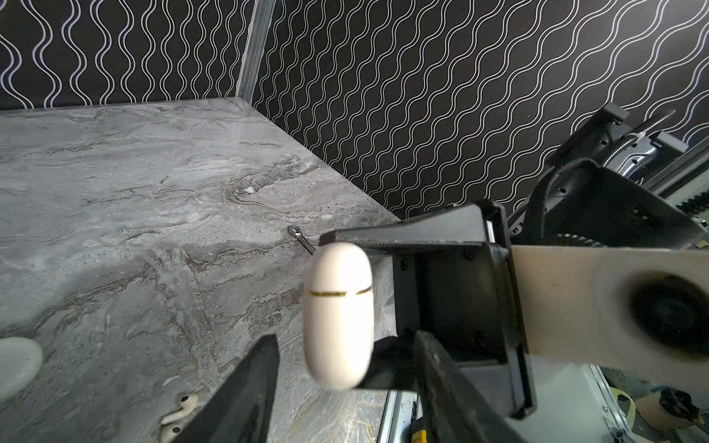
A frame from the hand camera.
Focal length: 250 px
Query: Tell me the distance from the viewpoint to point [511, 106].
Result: Approx. 57.0 centimeters.
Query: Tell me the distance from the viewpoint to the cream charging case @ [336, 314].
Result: Approx. 8.5 centimeters.
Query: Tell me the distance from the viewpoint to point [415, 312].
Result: Approx. 14.8 centimeters.
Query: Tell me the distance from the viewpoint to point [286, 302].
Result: Approx. 38.9 centimeters.
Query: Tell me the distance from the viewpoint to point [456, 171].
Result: Approx. 67.1 centimeters.
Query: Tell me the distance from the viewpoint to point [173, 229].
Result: Approx. 38.4 centimeters.
